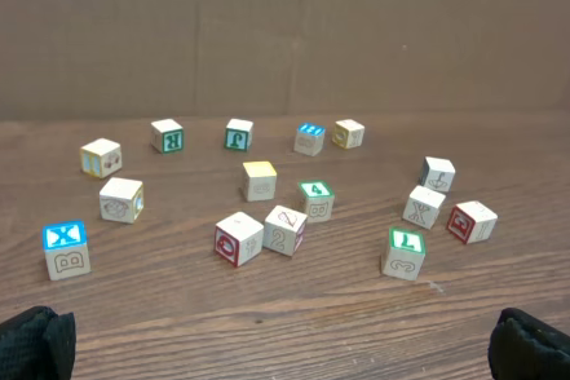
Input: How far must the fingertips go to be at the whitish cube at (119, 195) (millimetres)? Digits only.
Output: 311
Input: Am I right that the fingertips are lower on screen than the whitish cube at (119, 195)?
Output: yep
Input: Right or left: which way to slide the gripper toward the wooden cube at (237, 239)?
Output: left
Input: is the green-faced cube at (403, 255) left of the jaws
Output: nope
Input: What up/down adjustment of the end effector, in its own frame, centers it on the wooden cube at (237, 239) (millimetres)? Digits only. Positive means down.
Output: 120
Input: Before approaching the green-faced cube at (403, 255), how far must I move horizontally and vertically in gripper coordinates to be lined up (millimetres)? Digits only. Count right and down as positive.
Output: 116, 139
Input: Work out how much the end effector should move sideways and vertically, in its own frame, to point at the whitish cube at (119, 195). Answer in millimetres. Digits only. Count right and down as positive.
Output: -132, 104
